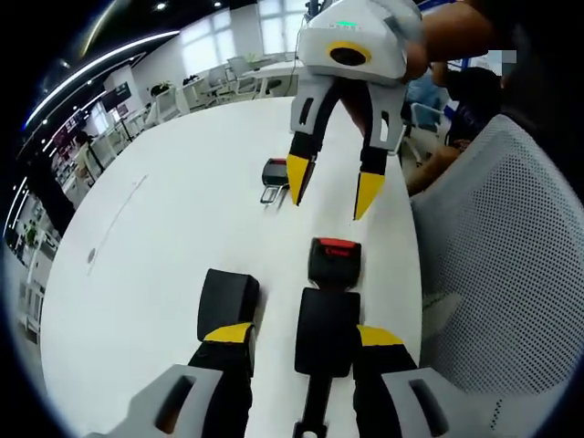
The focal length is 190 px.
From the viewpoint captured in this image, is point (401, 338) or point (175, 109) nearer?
point (401, 338)

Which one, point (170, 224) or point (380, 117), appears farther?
point (170, 224)

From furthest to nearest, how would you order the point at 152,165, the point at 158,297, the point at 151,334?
the point at 152,165 > the point at 158,297 > the point at 151,334

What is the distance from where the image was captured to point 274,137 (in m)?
0.355

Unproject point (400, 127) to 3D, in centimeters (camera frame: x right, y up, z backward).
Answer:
(8.4, 8.9, -13.2)

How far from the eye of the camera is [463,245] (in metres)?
0.161

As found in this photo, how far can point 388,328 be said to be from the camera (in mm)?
159

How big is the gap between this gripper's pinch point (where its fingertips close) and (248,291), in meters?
0.071

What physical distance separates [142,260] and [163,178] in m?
0.192

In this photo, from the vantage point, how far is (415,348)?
0.469 feet

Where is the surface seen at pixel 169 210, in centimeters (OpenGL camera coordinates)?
(-21.5, 3.6, -26.2)

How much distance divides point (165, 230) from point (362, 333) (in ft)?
0.936

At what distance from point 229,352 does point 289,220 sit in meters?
0.179

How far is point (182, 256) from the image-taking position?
0.702ft

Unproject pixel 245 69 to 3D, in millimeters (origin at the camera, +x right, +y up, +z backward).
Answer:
(-918, 2698, -2279)

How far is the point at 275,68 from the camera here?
4.376 feet

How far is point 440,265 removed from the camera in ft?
0.623

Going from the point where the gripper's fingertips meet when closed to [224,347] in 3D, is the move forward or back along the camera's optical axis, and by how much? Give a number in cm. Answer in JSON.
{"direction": "back", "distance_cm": 4.0}

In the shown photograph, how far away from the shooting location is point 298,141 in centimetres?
17.1

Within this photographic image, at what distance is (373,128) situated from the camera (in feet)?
0.462

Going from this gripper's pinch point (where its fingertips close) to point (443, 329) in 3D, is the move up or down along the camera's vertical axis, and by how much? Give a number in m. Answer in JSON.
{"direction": "down", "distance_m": 0.048}

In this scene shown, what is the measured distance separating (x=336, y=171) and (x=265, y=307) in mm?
217

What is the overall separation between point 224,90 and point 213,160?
3.691m

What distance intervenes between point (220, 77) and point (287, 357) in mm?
4112

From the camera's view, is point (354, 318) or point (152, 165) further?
point (152, 165)

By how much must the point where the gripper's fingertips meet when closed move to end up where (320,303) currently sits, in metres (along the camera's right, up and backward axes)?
(0.012, 0.000, -0.036)

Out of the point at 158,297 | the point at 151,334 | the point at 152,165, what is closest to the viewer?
the point at 151,334
